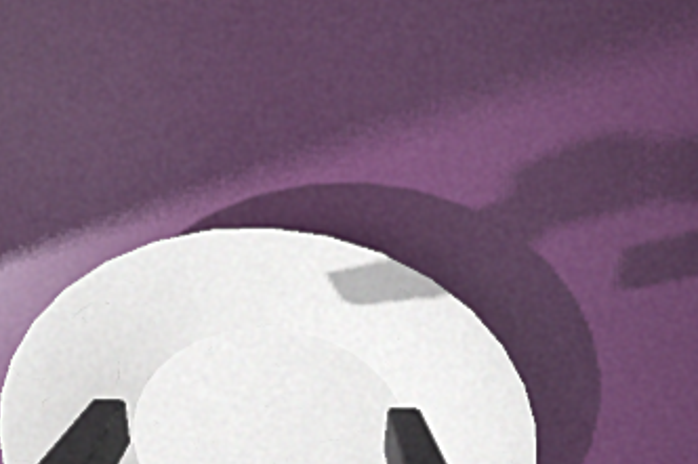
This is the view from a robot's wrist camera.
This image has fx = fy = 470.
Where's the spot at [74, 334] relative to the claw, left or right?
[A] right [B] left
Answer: [B]
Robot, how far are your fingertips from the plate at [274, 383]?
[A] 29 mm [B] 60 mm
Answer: [B]
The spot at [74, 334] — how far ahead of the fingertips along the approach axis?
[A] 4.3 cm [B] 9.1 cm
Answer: [A]
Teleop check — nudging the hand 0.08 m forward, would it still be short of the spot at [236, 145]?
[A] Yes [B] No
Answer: [B]
